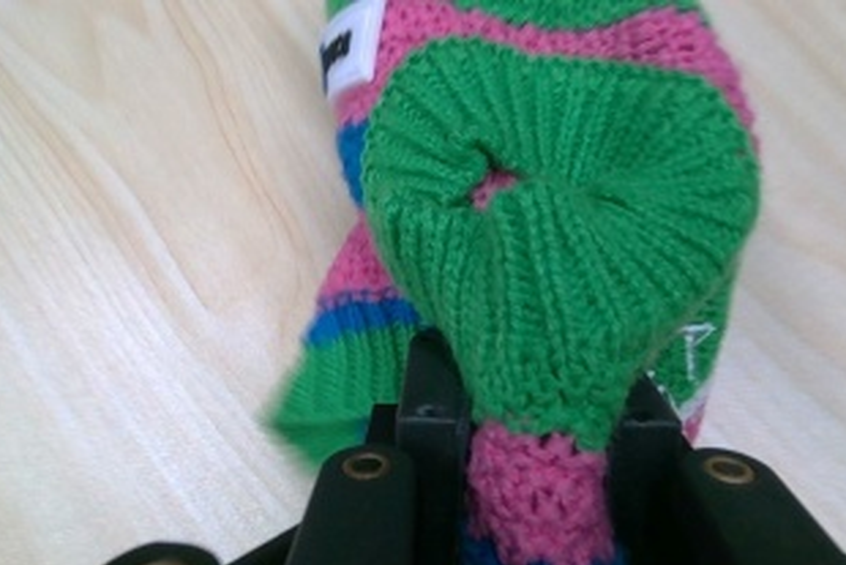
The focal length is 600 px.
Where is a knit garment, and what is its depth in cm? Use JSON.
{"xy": [547, 140], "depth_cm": 9.3}
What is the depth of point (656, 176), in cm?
8.7
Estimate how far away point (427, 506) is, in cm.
7.5
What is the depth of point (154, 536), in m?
0.14
